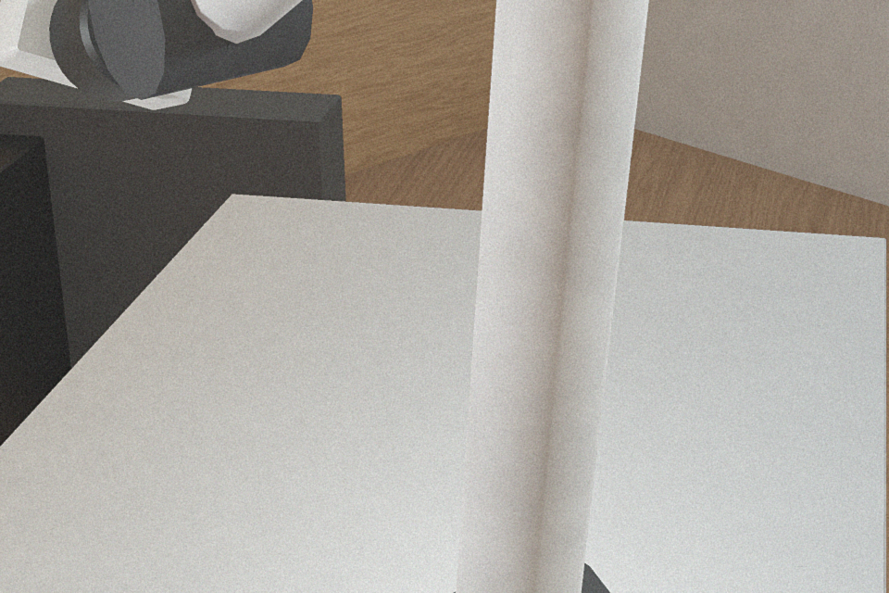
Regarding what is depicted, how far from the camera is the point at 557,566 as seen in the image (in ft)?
2.35

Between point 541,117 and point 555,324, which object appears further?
point 555,324

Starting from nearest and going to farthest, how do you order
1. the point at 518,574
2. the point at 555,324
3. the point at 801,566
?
the point at 555,324 < the point at 518,574 < the point at 801,566

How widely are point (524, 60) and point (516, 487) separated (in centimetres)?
17.8

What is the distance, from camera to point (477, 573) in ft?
2.37

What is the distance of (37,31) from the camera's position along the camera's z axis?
0.88 metres

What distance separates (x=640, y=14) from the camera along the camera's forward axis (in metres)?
0.61

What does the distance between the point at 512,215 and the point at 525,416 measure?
3.33 inches

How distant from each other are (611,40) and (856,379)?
2.884 ft

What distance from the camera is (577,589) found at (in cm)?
73.4

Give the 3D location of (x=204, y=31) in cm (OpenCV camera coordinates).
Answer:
(-10.2, -11.3, 74.8)

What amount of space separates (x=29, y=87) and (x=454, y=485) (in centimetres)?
187.9

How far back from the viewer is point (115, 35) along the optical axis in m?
0.78

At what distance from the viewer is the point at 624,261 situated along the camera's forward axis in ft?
5.40

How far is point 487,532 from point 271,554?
518 mm

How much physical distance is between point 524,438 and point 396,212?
3.612ft

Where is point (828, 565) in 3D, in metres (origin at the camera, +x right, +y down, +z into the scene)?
(0.257, 0.180, 1.178)

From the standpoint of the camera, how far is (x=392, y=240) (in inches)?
67.09

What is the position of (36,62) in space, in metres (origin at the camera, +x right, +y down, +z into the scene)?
(-0.204, -0.117, 0.881)

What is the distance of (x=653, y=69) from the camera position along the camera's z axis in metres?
4.43

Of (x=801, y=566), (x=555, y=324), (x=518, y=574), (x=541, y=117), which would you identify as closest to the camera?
(x=541, y=117)

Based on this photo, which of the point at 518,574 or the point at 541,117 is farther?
the point at 518,574
